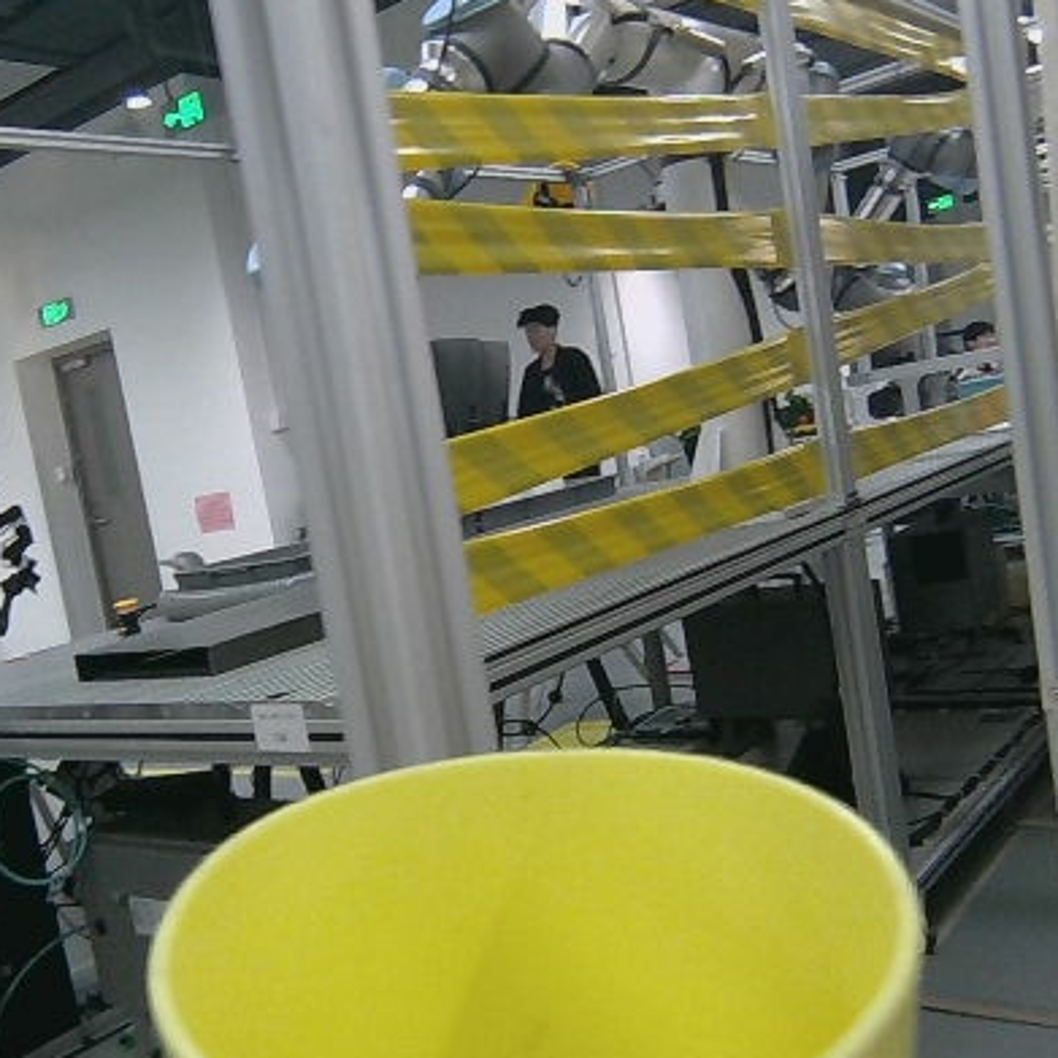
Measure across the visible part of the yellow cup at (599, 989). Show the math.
Actual size ≈ 6.7 cm
Opposite edges: (150, 989), (915, 989)
Size in the image = 915 - 150 = 765 px
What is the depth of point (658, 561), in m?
1.678
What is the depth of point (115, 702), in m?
1.478
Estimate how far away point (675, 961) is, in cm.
14.8
